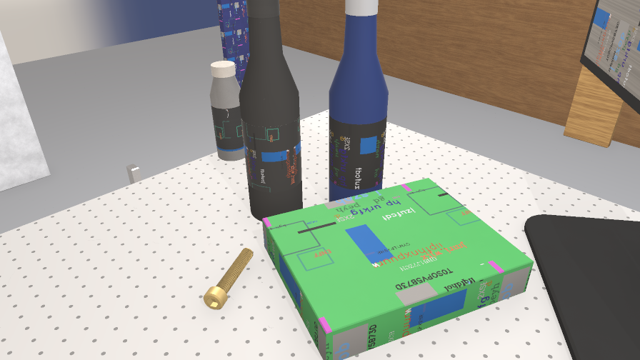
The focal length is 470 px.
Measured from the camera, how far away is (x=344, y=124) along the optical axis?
46.0cm

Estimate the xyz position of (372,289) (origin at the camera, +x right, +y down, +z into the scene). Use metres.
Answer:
(0.042, 0.087, 0.370)

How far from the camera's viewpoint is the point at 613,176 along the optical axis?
2.297m

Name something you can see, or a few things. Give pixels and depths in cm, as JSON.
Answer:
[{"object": "bottle", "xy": [226, 111], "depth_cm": 60.0}, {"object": "box", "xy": [389, 265], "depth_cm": 39.5}]

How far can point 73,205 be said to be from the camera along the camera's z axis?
2.122m

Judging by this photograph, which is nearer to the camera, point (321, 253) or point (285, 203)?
point (321, 253)

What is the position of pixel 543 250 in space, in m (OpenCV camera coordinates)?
(0.217, 0.068, 0.451)

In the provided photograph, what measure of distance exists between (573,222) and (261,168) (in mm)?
332

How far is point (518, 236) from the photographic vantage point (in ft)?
1.595

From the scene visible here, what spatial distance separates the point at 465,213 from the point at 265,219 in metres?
0.197

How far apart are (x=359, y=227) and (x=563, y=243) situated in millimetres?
204

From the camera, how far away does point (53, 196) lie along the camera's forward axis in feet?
7.193

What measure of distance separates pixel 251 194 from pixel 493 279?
258mm

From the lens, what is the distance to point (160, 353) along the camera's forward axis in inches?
14.29

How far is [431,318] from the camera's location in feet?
1.235

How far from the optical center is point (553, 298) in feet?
1.308

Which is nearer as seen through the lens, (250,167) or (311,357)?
(311,357)
